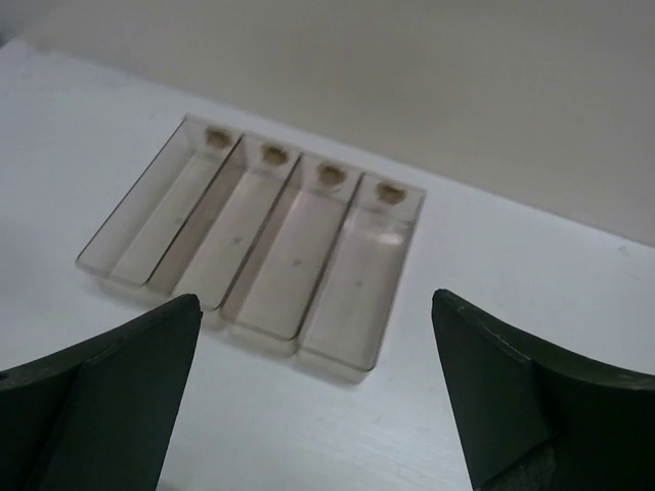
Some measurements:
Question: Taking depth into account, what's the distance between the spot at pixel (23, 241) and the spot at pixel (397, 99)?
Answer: 47.9 cm

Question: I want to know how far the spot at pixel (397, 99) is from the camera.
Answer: 50.1 cm

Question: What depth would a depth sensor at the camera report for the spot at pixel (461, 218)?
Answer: 54.6 cm

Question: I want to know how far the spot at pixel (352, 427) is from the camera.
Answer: 40.0 cm

